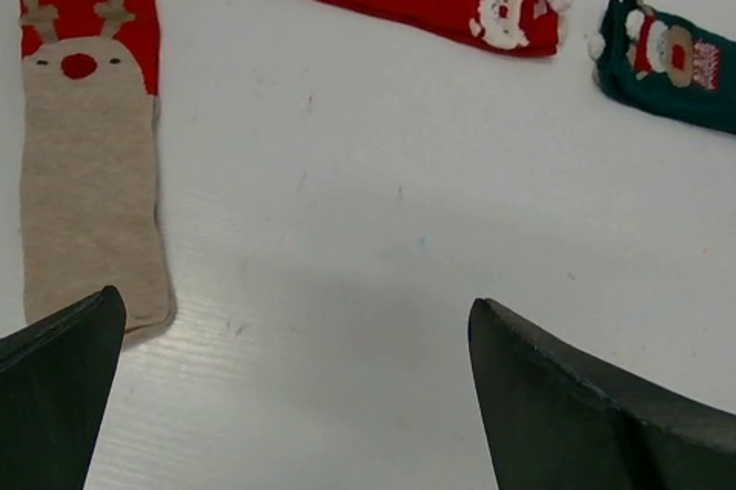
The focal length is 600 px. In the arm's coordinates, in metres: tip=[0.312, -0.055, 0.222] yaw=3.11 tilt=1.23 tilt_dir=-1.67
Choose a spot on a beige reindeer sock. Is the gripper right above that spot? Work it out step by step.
Beige reindeer sock: pixel (91, 42)
Going straight down, the gripper lands at: (241, 387)
Gap right in the image: about -0.108 m
Gap up in the image: about 0.208 m
Image right, in the arm's axes = (cos(yaw), sin(yaw)) = (cos(3.11), sin(3.11)) = (-1.000, 0.032)
Image up, in the arm's axes = (-sin(yaw), cos(yaw)) = (-0.032, -1.000)
Move = gap right * image right + gap up * image up = -0.108 * (-1.000, 0.032) + 0.208 * (-0.032, -1.000) = (0.101, -0.211) m
Target = tip + move = (0.312, -0.055) + (0.101, -0.211) = (0.413, -0.266) m
Distance to move = sqrt(0.101^2 + (-0.211)^2) = 0.234 m
Lined up (within 0.02 m)? 0.234 >= 0.02, so no
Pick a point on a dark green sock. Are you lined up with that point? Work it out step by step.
Dark green sock: pixel (664, 65)
Going straight down, the gripper lands at: (241, 387)
Gap right in the image: about 0.301 m
Gap up in the image: about 0.242 m
Image right, in the arm's axes = (cos(yaw), sin(yaw)) = (cos(3.11), sin(3.11)) = (-1.000, 0.032)
Image up, in the arm's axes = (-sin(yaw), cos(yaw)) = (-0.032, -1.000)
Move = gap right * image right + gap up * image up = 0.301 * (-1.000, 0.032) + 0.242 * (-0.032, -1.000) = (-0.309, -0.232) m
Target = tip + move = (0.312, -0.055) + (-0.309, -0.232) = (0.003, -0.287) m
Distance to move = sqrt((-0.309)^2 + (-0.232)^2) = 0.386 m
Lined up (within 0.02 m)? 0.386 >= 0.02, so no
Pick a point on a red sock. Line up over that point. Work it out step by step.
Red sock: pixel (493, 2)
Going straight down, the gripper lands at: (241, 387)
Gap right in the image: about 0.166 m
Gap up in the image: about 0.277 m
Image right, in the arm's axes = (cos(yaw), sin(yaw)) = (cos(3.11), sin(3.11)) = (-1.000, 0.032)
Image up, in the arm's axes = (-sin(yaw), cos(yaw)) = (-0.032, -1.000)
Move = gap right * image right + gap up * image up = 0.166 * (-1.000, 0.032) + 0.277 * (-0.032, -1.000) = (-0.175, -0.272) m
Target = tip + move = (0.312, -0.055) + (-0.175, -0.272) = (0.137, -0.327) m
Distance to move = sqrt((-0.175)^2 + (-0.272)^2) = 0.323 m
Already lined up (within 0.02 m)? 0.323 >= 0.02, so no
